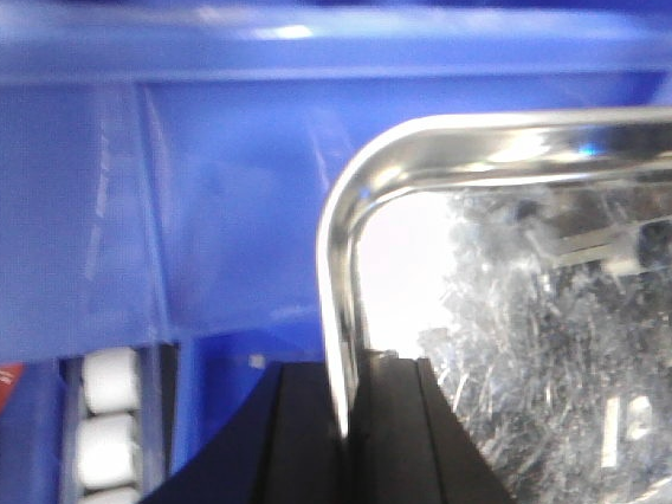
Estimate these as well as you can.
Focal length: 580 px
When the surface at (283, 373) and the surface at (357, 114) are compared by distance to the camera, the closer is the surface at (283, 373).
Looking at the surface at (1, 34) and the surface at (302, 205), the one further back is the surface at (302, 205).
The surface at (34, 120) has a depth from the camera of 16.7 cm.
